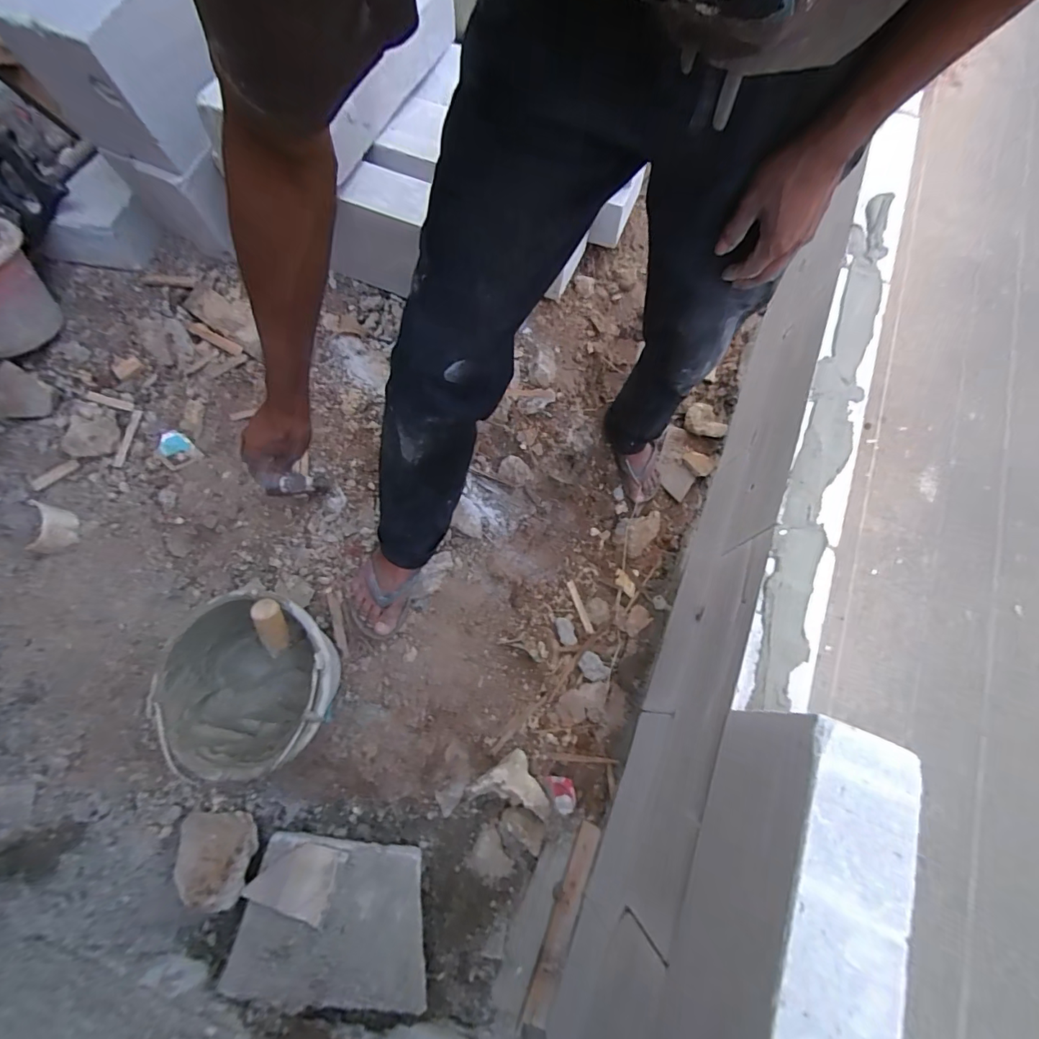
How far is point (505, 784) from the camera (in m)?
0.92
